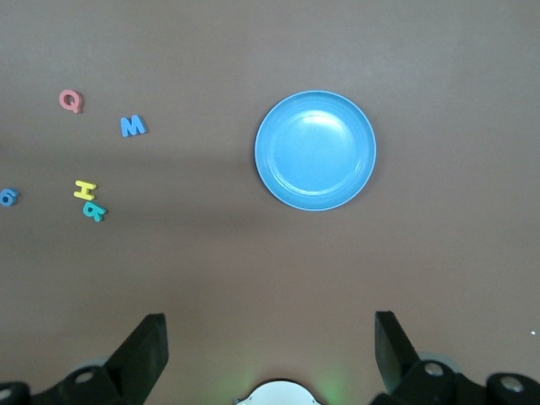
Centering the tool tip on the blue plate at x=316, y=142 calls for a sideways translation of 5.0 centimetres to the right.
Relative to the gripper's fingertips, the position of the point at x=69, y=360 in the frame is lower.
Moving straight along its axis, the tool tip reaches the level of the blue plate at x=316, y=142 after 43.6 centimetres.
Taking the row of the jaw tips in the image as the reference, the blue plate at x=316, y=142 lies above it.
